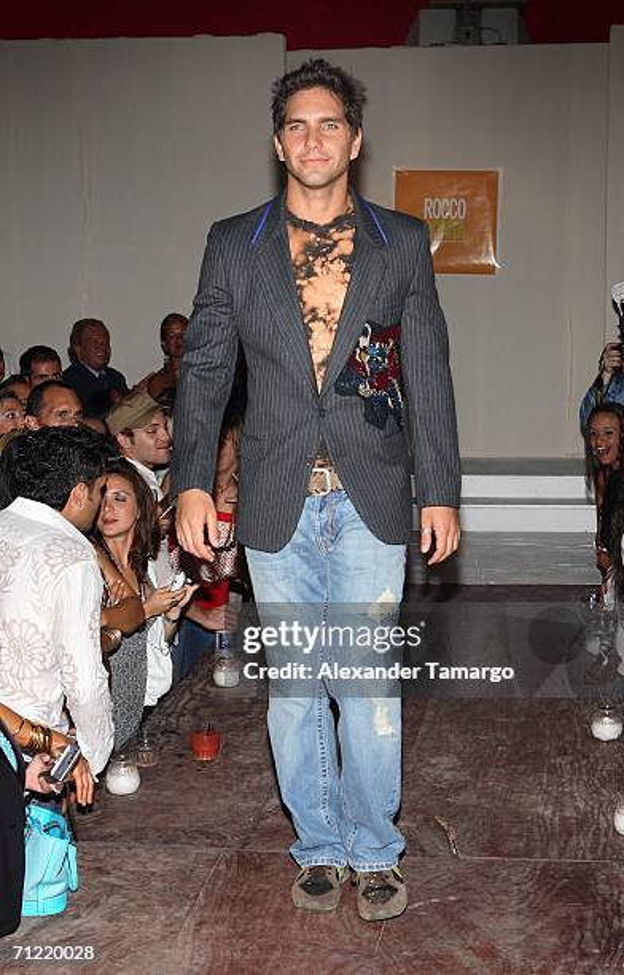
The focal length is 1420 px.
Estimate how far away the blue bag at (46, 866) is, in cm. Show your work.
Opposite edges: (49, 806), (45, 917)
Real size ~ 23.4 cm
Apparent size = sqrt((49 - 45)**2 + (917 - 806)**2) = 111 px
Depth = focal length * real size / apparent size = 1420 * 23.4 / 111 = 299.4 cm
